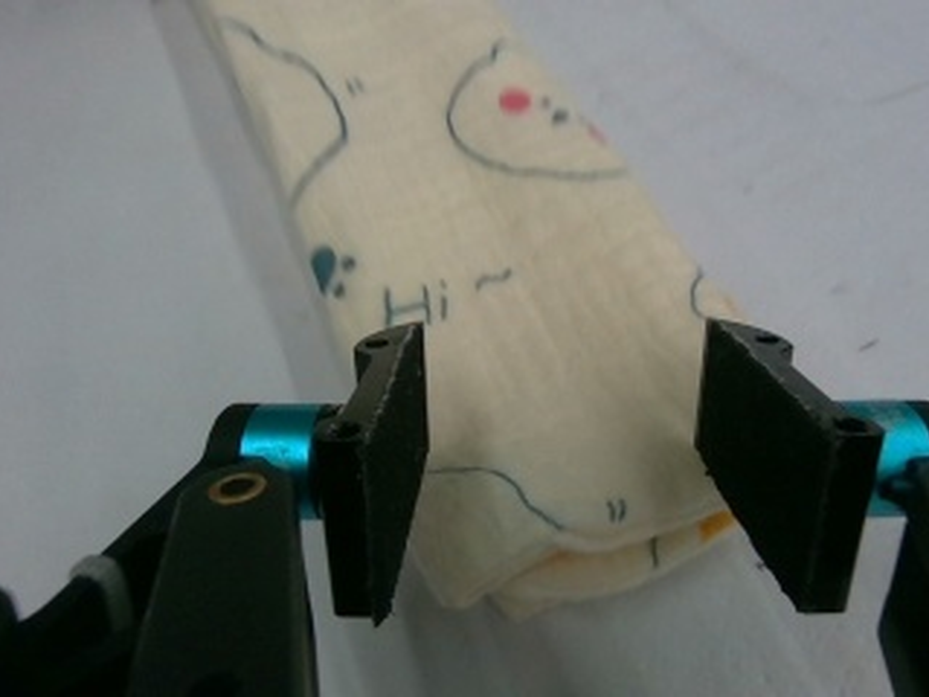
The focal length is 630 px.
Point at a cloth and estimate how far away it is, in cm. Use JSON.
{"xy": [480, 230], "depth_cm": 13.2}
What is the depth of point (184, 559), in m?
0.056
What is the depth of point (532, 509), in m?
0.093
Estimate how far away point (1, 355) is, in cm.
14.4
